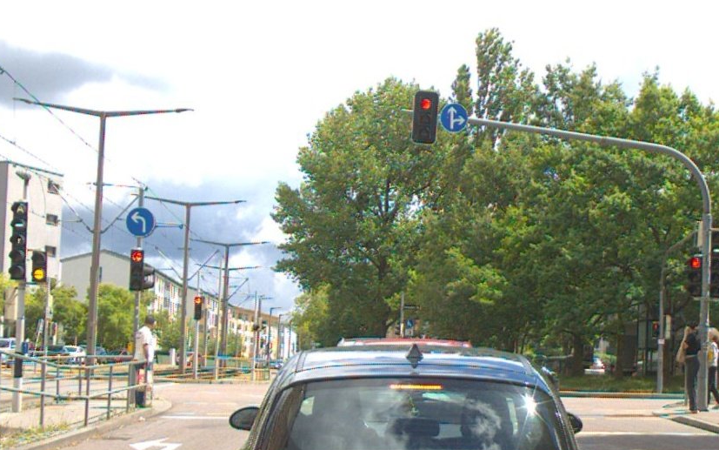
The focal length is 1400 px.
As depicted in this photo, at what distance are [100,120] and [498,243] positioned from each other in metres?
21.3

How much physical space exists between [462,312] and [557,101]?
12.4m

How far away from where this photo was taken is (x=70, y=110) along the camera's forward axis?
2110 inches

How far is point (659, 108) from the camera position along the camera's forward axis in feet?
193

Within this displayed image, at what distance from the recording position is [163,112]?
5379 cm

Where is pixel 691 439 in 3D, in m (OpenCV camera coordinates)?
(5.07, 3.11, 21.06)

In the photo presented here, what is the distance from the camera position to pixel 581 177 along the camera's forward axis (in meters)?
65.5

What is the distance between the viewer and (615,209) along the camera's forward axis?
56.7 meters

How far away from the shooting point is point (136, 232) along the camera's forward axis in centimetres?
2932

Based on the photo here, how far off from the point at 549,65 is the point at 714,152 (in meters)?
17.9

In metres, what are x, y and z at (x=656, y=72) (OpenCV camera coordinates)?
(15.19, -7.40, 71.64)

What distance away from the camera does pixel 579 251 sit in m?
56.0

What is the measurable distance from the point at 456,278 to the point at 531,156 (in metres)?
7.04

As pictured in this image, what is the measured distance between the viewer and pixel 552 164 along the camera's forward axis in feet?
199

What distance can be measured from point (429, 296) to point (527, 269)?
9.45 metres

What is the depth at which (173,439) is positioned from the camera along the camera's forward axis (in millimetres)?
20407

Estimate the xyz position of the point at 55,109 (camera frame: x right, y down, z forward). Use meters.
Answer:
(-11.36, -4.09, 53.61)

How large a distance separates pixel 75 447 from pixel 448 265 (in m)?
52.5
